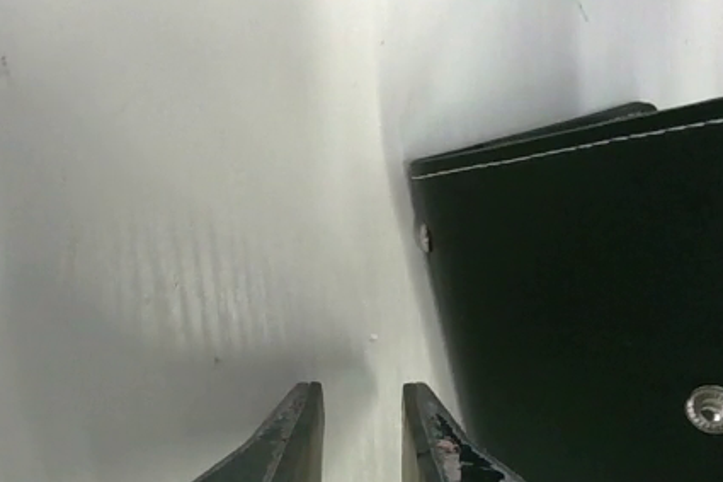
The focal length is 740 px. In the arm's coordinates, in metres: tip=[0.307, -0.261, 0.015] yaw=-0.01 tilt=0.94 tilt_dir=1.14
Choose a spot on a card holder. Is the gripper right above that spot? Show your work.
Card holder: pixel (645, 244)
Going straight down, the gripper lands at: (344, 394)
Gap right in the picture ≈ 0.032 m
Gap up in the picture ≈ 0.029 m
Picture right, in the arm's axes = (cos(yaw), sin(yaw)) = (cos(-0.01), sin(-0.01)) = (1.000, -0.010)
Picture up, in the arm's axes = (-sin(yaw), cos(yaw)) = (0.010, 1.000)
Move = gap right × picture right + gap up × picture up = 0.032 × (1.000, -0.010) + 0.029 × (0.010, 1.000) = (0.032, 0.029) m
New position = tip + move = (0.307, -0.261) + (0.032, 0.029) = (0.339, -0.232) m
Distance to move = √(0.032² + 0.029²) = 0.043 m
Lined up (within 0.02 m)? 0.043 ≥ 0.02, so no
